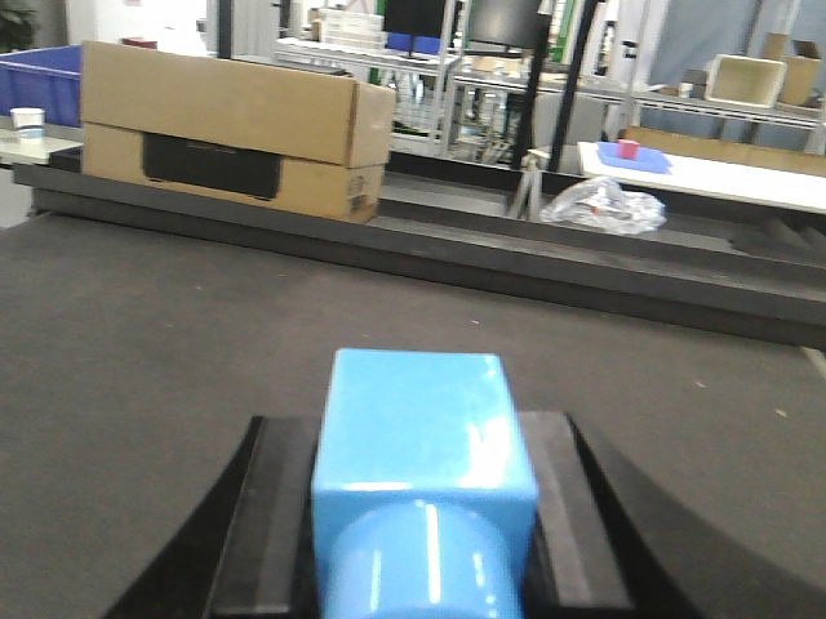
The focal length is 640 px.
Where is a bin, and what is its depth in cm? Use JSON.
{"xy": [38, 78], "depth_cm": 162.4}
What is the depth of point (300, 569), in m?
0.08
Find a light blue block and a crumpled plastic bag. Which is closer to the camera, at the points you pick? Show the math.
Light blue block: at (420, 400), depth ≈ 10.0 cm
Crumpled plastic bag: at (599, 208), depth ≈ 160.5 cm
Compare the depths: 10.0 < 160.5
Answer: light blue block
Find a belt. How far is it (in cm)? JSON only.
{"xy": [155, 324], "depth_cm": 80.1}
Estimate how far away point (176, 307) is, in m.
0.84
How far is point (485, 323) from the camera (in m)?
0.90
